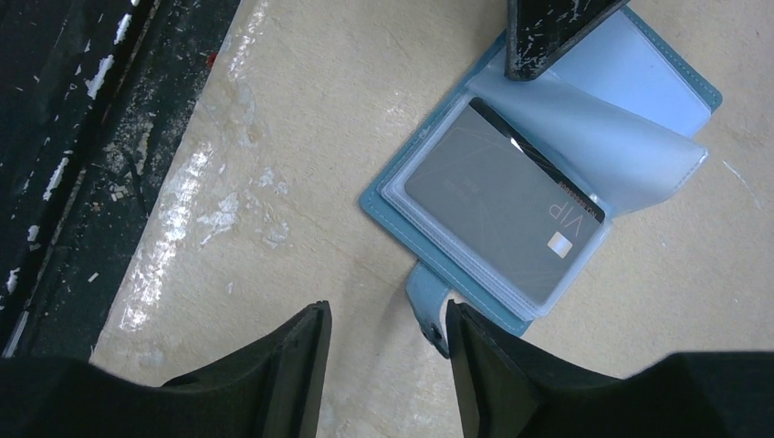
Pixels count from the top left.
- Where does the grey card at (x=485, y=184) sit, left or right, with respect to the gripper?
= right
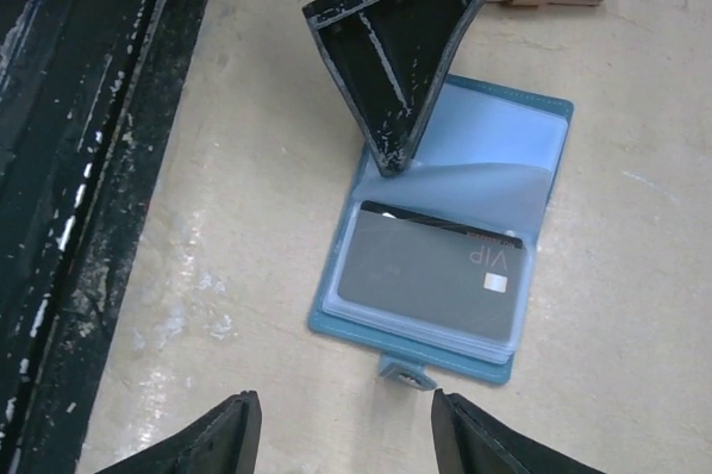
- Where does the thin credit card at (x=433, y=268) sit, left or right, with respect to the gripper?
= right
